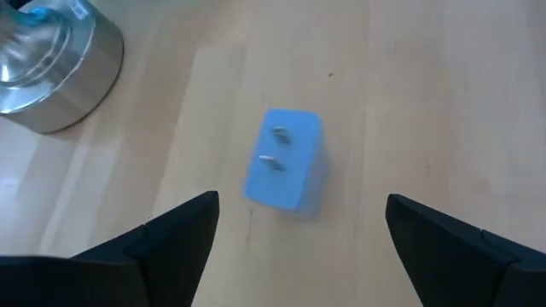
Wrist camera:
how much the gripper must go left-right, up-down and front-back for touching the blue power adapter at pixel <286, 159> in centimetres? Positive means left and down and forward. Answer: [+0.5, -1.2, +1.8]
